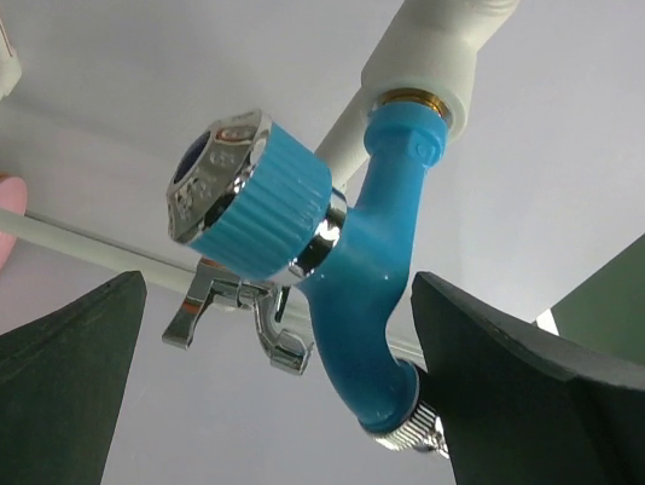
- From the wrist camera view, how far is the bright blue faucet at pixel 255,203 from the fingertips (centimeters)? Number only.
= 4.7
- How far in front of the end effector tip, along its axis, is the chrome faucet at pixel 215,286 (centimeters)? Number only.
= 6.8
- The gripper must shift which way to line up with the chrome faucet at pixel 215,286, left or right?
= left
